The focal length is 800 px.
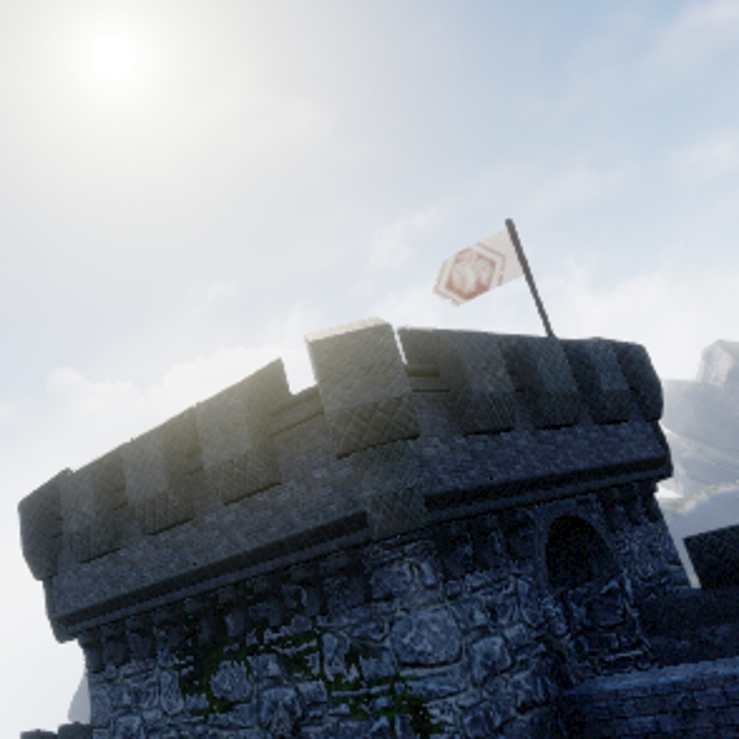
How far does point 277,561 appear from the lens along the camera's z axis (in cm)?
1440

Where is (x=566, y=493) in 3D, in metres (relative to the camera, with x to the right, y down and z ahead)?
(3.76, 2.30, 16.62)

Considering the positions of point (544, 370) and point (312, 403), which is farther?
point (544, 370)

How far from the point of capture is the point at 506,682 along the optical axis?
13.9 m

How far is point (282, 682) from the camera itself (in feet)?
48.8

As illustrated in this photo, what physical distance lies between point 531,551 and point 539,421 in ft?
7.97

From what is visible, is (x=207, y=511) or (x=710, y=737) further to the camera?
(x=207, y=511)

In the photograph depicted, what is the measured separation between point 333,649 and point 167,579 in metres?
3.91

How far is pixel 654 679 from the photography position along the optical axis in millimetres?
13697

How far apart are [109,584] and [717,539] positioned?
12309 mm

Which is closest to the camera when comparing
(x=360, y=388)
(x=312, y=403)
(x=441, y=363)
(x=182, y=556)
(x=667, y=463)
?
(x=360, y=388)

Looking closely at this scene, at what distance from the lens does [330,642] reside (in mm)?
14165

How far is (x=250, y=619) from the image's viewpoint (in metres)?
15.4

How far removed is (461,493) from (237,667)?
539 centimetres

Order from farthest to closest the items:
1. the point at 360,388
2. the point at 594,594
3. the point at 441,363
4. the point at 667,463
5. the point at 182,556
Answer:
the point at 667,463, the point at 594,594, the point at 182,556, the point at 441,363, the point at 360,388

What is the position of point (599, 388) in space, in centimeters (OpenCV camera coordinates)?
(496, 31, 1832)

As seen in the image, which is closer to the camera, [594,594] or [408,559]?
[408,559]

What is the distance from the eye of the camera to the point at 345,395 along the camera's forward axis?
12.9 meters

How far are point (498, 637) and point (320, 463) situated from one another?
13.1 feet

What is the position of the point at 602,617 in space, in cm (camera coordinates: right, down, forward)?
(466, 488, 1798)

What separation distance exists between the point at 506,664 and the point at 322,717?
309 centimetres

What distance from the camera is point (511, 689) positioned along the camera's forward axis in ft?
45.6

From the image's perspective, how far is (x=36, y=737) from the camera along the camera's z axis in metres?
33.5
